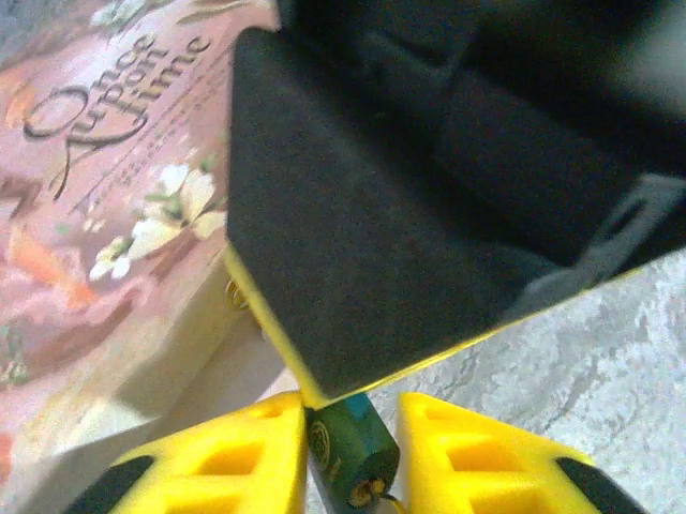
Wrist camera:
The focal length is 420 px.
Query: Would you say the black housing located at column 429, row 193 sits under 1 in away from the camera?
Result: no
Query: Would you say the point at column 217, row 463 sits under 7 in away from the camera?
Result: yes
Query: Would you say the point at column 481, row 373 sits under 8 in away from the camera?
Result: yes
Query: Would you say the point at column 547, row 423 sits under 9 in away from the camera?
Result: yes
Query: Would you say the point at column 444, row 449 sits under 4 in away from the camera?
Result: yes
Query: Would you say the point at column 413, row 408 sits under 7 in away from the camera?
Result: yes
